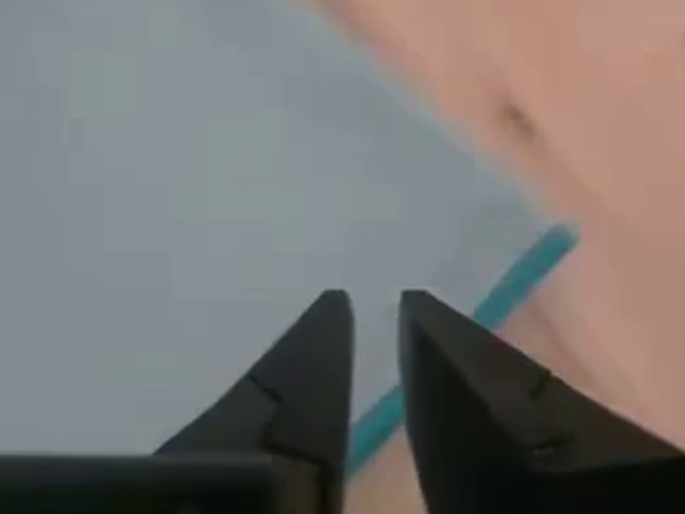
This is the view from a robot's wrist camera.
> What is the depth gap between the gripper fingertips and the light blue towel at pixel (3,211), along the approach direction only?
6.4 centimetres along the approach axis.
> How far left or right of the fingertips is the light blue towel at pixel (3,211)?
Roughly 8.8 centimetres left.
